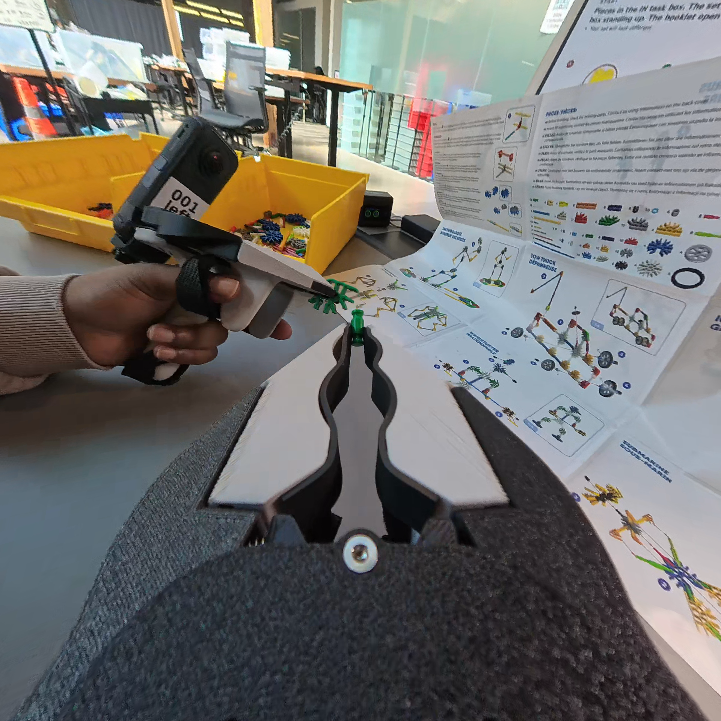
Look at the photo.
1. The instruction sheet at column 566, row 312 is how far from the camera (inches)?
about 14 inches
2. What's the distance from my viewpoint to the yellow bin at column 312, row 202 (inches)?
about 23 inches
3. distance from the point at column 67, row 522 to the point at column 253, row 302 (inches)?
about 7 inches
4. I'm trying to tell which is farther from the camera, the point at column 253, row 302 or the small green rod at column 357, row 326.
the point at column 253, row 302
